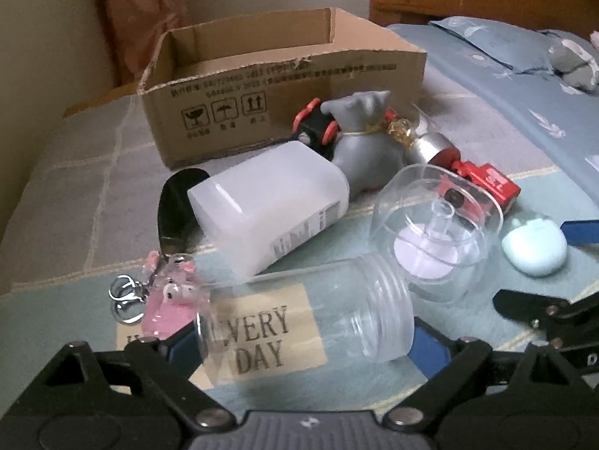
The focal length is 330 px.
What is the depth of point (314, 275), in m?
0.14
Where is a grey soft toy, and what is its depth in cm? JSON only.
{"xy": [368, 154], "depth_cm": 21.5}
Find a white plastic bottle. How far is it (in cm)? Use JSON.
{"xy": [268, 204], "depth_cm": 17.7}
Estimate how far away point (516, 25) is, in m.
1.02
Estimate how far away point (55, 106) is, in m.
0.42
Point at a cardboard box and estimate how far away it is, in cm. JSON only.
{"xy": [226, 87], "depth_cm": 22.3}
